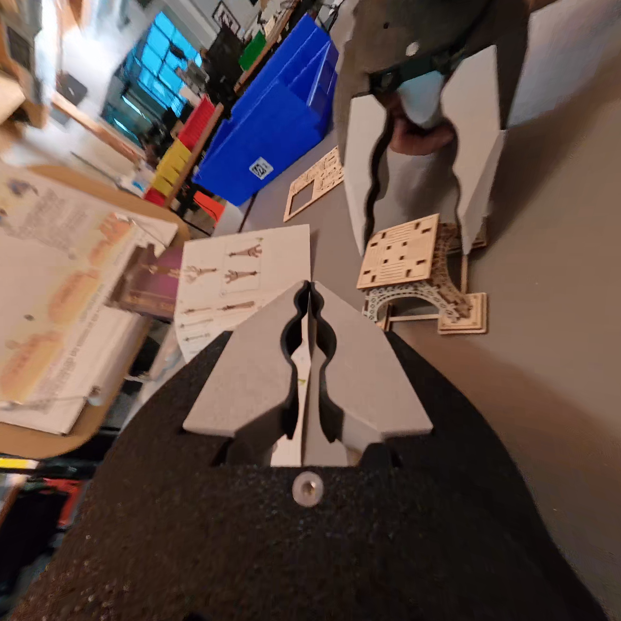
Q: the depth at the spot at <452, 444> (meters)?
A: about 0.062m
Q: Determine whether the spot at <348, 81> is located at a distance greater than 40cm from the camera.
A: nope
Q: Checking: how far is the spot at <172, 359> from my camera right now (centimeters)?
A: about 45.2cm
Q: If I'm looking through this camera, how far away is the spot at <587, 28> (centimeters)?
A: about 18.4cm
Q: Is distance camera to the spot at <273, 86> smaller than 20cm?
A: nope
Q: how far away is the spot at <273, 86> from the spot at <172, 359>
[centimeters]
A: about 44.5cm
